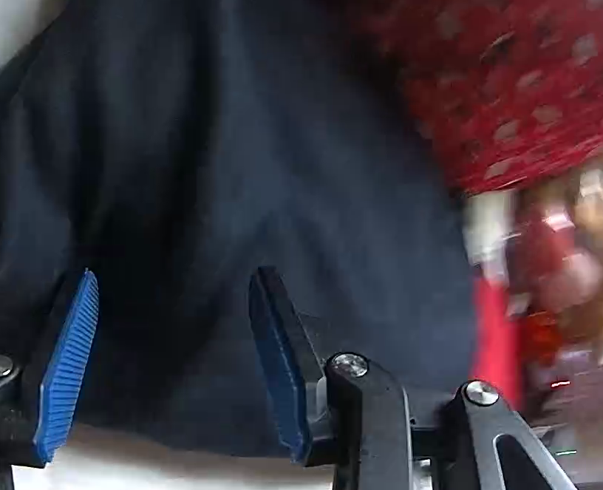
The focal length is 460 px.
<question>How far is point 488,258 from where the picture was taken? Use a full sentence.</question>
<answer>The z-distance from the camera to point 488,258 is 76.1cm.</answer>
<question>Would you say point 127,366 or point 548,110 is farther from the camera? Use a full sentence.</question>
<answer>Comparing point 127,366 with point 548,110, the object at greater depth is point 548,110.</answer>
<question>I need to know: is point 162,345 nearer the camera than point 6,272 is? True or false?</question>
<answer>False.</answer>
<question>please estimate depth for point 179,143
Use a full sentence.</question>
<answer>The z-distance from the camera to point 179,143 is 13.2cm.</answer>
<question>How distant is point 127,366 from point 179,143? Use a full sentence.</question>
<answer>Taking depth into account, point 179,143 and point 127,366 are 7.1cm apart.</answer>
<question>Between point 125,228 and point 6,272, how far is it? Use a full sentence.</question>
<answer>In the real scene, point 6,272 and point 125,228 are separated by 4.0cm, point to point.</answer>
<question>Calculate the distance from point 162,345 to point 488,258. Use a full sentence.</question>
<answer>As the crow flies, point 162,345 to point 488,258 is 73.1cm.</answer>
<question>please estimate depth for point 125,228
Use a full sentence.</question>
<answer>The camera sees point 125,228 at a depth of 12.7cm.</answer>
